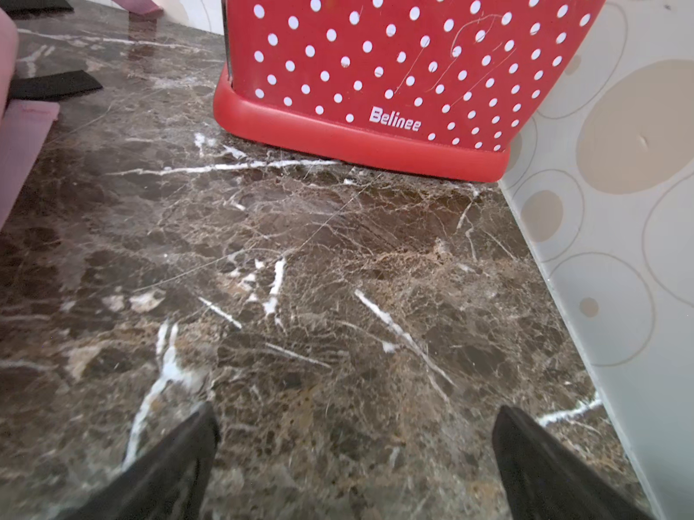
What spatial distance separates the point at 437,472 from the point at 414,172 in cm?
22.0

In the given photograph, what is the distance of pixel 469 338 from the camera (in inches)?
8.18

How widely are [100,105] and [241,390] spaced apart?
0.240 metres

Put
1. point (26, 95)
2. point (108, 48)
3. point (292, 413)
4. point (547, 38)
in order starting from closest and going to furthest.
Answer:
point (292, 413), point (547, 38), point (26, 95), point (108, 48)

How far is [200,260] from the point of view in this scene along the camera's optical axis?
0.621 ft

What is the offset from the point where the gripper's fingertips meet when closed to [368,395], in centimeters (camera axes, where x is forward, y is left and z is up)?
(7.6, -0.9, -2.4)

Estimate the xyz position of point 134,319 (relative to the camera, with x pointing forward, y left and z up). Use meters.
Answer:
(0.163, 0.116, -0.030)

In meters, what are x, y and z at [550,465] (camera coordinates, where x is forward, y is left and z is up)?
(0.069, -0.049, -0.046)

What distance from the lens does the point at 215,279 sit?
7.29 inches

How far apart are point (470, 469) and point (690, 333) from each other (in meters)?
0.210

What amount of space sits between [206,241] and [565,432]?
0.266 metres

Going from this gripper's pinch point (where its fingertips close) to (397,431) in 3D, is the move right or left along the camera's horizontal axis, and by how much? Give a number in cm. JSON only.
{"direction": "right", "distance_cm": 2.5}

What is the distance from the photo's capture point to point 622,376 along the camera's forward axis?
0.847 feet

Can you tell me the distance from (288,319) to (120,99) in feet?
0.746

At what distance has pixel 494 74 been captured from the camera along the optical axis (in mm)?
211

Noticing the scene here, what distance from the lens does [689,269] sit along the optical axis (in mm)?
219

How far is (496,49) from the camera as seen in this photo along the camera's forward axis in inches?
7.79

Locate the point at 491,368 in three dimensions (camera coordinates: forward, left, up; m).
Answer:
(0.200, -0.100, -0.070)

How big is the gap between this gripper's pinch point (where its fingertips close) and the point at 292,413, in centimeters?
7.4

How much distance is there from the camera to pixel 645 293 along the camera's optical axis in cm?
24.6

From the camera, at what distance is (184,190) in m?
0.214

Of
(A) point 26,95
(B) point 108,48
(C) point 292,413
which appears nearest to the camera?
(C) point 292,413

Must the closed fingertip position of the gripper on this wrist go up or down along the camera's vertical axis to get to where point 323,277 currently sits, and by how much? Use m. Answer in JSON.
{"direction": "up", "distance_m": 0.039}

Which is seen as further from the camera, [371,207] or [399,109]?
[371,207]

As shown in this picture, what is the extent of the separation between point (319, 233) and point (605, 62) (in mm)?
333

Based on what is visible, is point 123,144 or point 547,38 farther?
point 123,144

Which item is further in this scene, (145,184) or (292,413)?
(145,184)
